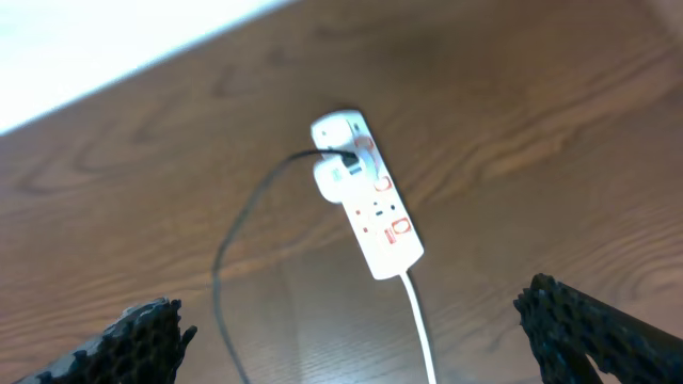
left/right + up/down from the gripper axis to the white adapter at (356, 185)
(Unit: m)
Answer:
0.019 m right, 0.083 m down.
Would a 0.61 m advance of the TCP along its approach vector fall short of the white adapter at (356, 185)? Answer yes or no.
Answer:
No.
